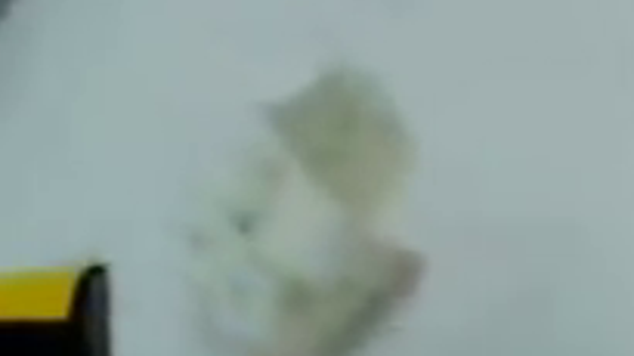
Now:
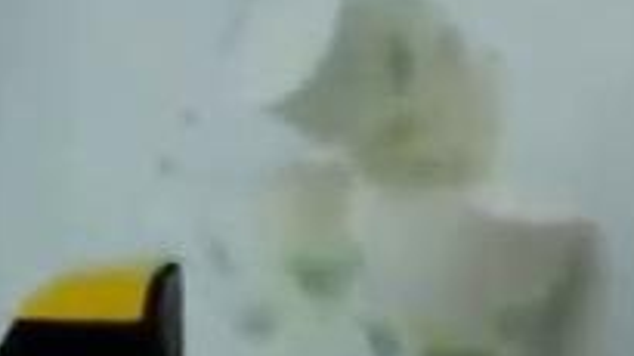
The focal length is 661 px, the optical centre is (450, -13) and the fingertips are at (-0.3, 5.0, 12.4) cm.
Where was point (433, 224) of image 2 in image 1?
[327, 218]
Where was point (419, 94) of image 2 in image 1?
[353, 142]
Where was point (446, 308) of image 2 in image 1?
[313, 266]
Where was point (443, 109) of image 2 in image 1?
[365, 158]
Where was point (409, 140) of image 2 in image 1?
[337, 165]
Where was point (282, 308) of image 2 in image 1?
[213, 234]
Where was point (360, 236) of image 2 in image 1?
[281, 205]
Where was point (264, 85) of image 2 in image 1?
[263, 93]
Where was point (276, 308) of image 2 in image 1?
[210, 233]
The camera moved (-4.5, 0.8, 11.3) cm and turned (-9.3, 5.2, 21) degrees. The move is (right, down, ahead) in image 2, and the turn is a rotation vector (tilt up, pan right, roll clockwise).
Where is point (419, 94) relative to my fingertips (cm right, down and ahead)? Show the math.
In image 1: (353, 142)
Lens distortion: small
Corrected for the turn = (353, 142) rotated by (9.3, -5.2, -21) degrees = (338, 70)
Disparity in x = 338 - 419 = -81 px
Pixels from centre = 338 - 450 = -112 px
Depth = (focal length × move right - pixels from centre × move ahead) / disparity = (661 × (-4.5) - (-112) × 11.3) / (-81) = (-2974.5 - (-1265.6)) / (-81) = -1708.9 / (-81) = 21.1 cm
Right of the camera = (x - centre x) × depth / focal length = (419 - 450) × 21.1 / 661 = -1.0 cm
Down from the camera = (y - centre y) × depth / focal length = (94 - (-13)) × 21.1 / 661 = 3.4 cm
Offset = (right, down, depth) - fingertips = (-1.0, 3.4, 21.1) - (-0.3, 5.0, 12.4) = (-0.7, -1.6, 8.7) cm
Would the fingertips close on that exact spot? no
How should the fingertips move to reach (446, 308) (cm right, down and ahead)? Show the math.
In image 1: (313, 266)
Lens distortion: significant, but it mostly cancels in the depth
Corrected for the turn = (313, 266) rotated by (9.3, -5.2, -21) degrees = (347, 191)
Disparity in y = 191 - 308 = -117 px
Pixels from centre = 191 - (-13) = 204 px
Depth = (focal length × move down - pixels from centre × move ahead) / disparity = (661 × 0.8 - 204 × 11.3) / (-117) = (528.8 - 2305.2) / (-117) = -1776.4 / (-117) = 15.2 cm
Right of the camera ≈ -0.1 cm
Down from the camera ≈ 8.0 cm
Offset = (right, down, depth) - fingertips = (-0.1, 8.0, 15.2) - (-0.3, 5.0, 12.4) = (0.2, 3.0, 2.8) cm
Would the fingertips close on that exact spot? no
